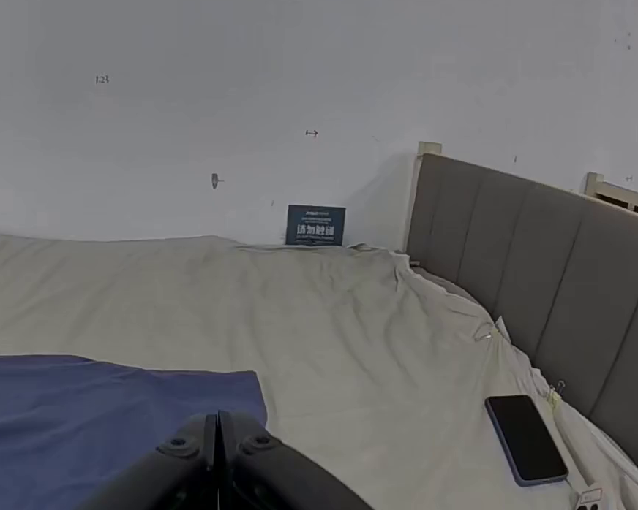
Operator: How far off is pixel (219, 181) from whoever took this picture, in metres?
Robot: That's 1.159 metres.
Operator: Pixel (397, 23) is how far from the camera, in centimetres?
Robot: It's about 112.7 centimetres away.
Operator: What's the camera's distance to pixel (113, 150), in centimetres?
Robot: Maybe 105.3 centimetres.
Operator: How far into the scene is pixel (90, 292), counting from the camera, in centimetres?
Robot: Depth: 73.8 centimetres.
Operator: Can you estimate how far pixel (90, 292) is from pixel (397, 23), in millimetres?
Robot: roughly 1120 millimetres
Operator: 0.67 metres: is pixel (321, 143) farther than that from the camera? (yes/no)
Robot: yes
